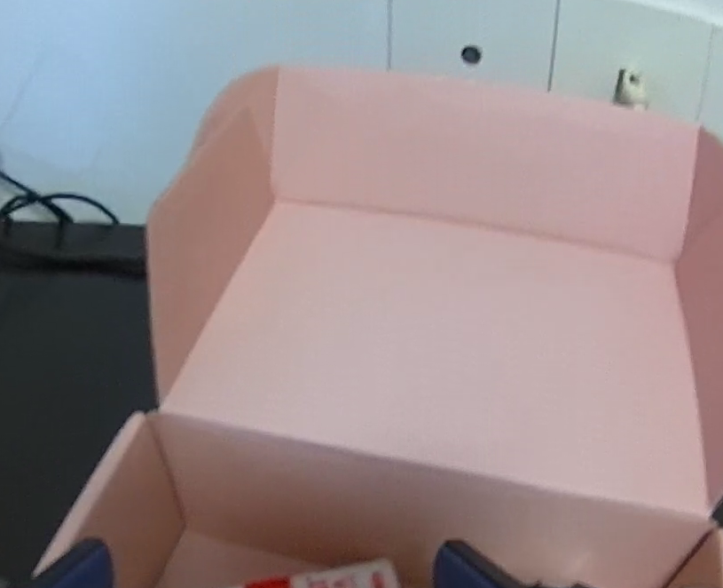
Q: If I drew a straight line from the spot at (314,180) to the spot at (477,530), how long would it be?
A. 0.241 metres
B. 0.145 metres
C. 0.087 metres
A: B. 0.145 metres
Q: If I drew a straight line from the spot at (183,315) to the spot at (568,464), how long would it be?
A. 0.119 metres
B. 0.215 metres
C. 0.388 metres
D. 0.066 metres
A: A. 0.119 metres
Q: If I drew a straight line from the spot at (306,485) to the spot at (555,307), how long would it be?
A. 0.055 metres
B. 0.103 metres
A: B. 0.103 metres
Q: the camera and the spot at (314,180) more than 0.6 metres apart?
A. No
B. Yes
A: A. No
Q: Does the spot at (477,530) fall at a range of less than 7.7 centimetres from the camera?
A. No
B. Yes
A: A. No
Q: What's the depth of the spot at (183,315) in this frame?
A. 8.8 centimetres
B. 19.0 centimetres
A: B. 19.0 centimetres
